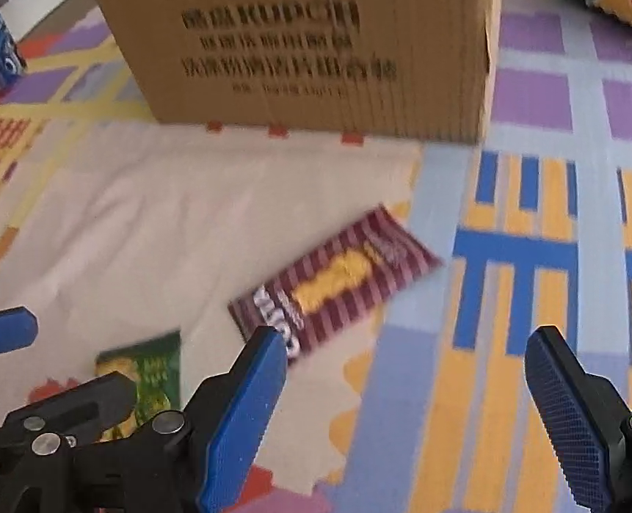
Estimate the distance between the camera and point [44, 384].
Answer:
roughly 21.9 cm
Guess how far point [79, 128] is from the lens.
Answer:
roughly 34.6 cm
Tell me the distance between the camera and point [594, 286].
Answer:
roughly 17.9 cm
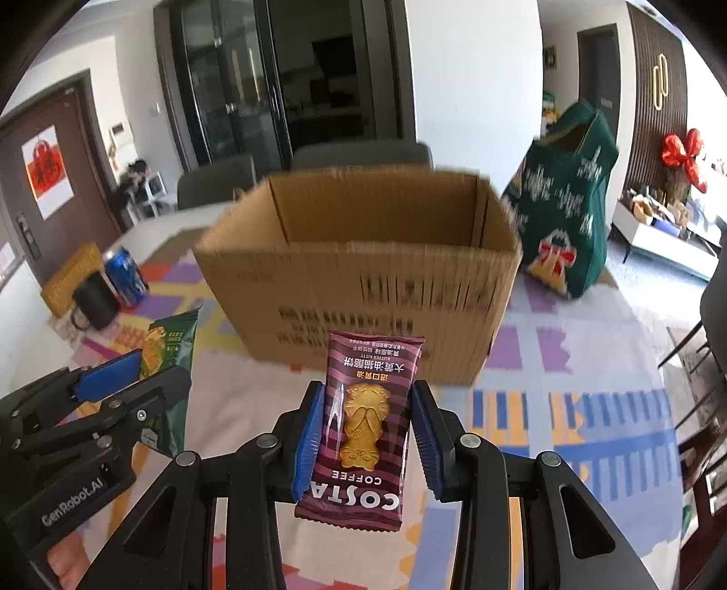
Estimate the distance between the camera and point [159, 133].
Answer:
roughly 124.3 cm
Guess how far point [551, 115] is from the lens.
Answer:
roughly 224.4 cm
Tell me the distance between the camera and point [590, 204].
Answer:
roughly 22.8 cm
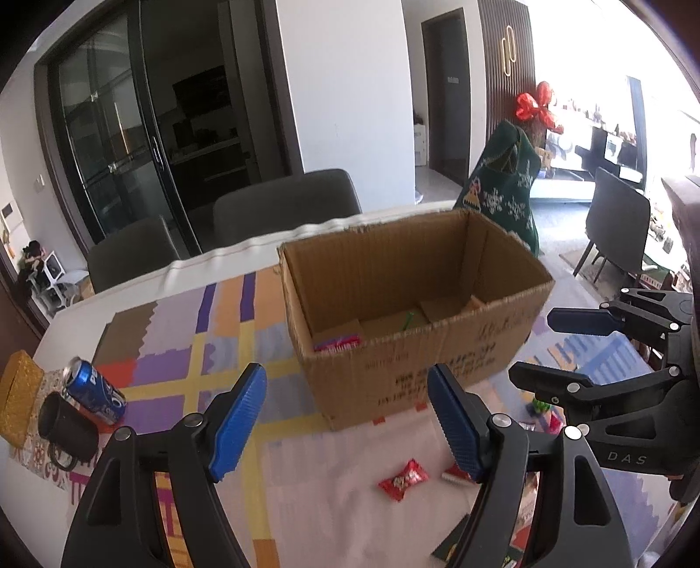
Estimate the distance between the camera and point [548, 449].
Answer:
roughly 5.5 cm
Guess how far point [303, 385] is from the lens.
Answer:
roughly 31.4 cm
Tell me the distance between the camera and point [316, 348].
Answer:
roughly 32.4 cm
